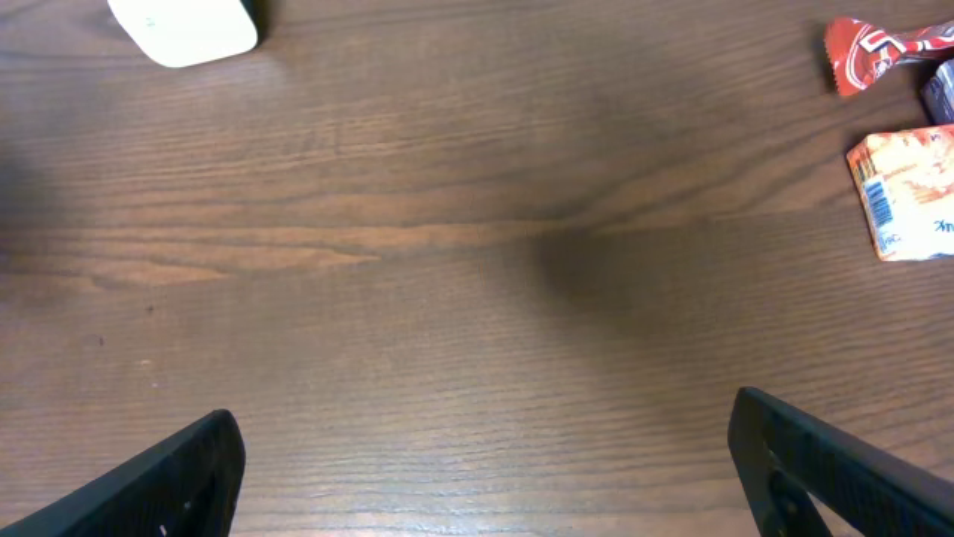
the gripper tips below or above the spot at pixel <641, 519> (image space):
above
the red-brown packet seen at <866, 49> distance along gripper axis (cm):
25.0
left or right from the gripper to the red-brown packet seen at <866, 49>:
right
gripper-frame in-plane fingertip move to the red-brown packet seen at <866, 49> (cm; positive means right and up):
[23.8, 7.0]
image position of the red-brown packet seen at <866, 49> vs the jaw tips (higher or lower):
higher
